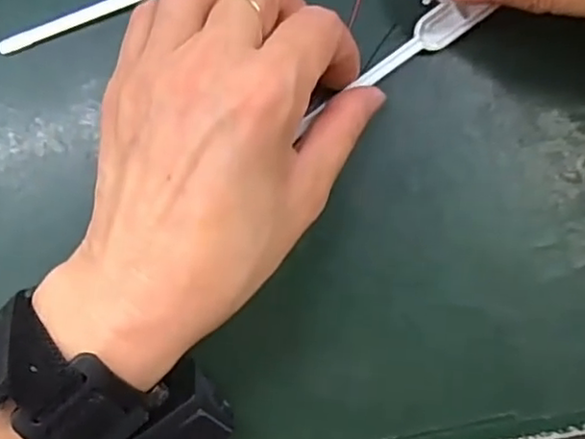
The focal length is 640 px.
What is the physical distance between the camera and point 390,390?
0.267m

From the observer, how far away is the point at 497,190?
0.272 meters

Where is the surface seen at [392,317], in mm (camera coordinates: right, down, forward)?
(40, 41, 270)

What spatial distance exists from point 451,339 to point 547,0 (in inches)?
5.03

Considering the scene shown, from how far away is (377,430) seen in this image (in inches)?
10.45

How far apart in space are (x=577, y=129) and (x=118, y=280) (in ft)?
0.620

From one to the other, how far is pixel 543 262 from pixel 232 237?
13.5 cm

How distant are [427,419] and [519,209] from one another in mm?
91

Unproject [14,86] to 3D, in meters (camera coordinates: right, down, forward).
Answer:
(-0.123, -0.059, 0.273)

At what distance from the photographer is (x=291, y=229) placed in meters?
0.223

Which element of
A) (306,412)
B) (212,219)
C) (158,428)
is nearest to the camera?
(212,219)

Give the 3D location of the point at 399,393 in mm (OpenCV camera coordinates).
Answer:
(43, 71, 267)

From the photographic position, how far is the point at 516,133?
10.84 inches

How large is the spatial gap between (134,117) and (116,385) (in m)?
0.088

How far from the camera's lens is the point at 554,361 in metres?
0.268

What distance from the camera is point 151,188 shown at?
0.203m

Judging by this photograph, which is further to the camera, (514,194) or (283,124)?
(514,194)

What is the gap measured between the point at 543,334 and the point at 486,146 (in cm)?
7.8

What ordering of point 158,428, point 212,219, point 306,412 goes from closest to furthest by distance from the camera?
point 212,219 → point 158,428 → point 306,412

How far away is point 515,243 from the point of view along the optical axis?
0.886 ft

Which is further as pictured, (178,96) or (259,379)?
(259,379)

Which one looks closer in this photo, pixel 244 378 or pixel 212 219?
pixel 212 219

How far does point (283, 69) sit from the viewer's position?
20.0 cm
